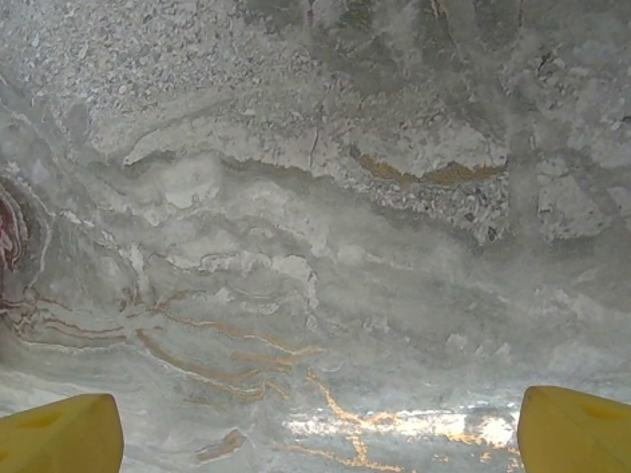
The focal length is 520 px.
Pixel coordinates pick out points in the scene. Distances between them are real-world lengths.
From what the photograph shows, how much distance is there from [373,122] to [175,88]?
2.55 inches

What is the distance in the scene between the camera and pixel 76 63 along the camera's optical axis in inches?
6.85

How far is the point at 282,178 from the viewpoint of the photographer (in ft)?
0.496

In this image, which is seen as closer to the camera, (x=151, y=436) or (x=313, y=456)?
(x=313, y=456)

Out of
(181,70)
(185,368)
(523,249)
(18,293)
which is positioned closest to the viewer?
(523,249)

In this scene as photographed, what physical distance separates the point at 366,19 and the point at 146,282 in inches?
4.44

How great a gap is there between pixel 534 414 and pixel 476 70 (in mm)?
78

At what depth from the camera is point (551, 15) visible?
0.115 metres

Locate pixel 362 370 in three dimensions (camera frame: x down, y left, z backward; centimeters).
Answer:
(3.9, -1.4, -15.4)

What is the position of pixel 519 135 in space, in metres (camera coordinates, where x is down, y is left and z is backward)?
(-0.024, -0.048, -0.123)

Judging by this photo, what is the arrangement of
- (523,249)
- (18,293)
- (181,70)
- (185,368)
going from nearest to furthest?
1. (523,249)
2. (181,70)
3. (185,368)
4. (18,293)

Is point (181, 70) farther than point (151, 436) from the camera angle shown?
No

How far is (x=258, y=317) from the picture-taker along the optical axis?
0.165 metres

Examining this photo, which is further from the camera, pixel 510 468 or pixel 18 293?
pixel 18 293

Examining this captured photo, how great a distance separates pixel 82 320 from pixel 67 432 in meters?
0.132

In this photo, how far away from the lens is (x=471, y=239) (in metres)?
0.133

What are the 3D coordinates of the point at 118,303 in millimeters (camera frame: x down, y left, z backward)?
(24, 71, -189)

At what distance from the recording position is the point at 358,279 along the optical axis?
0.486 ft

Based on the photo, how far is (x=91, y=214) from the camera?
0.608 ft

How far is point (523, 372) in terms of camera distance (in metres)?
0.134

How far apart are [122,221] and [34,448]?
11.8cm

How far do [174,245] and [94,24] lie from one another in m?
0.077

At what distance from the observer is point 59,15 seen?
0.173m
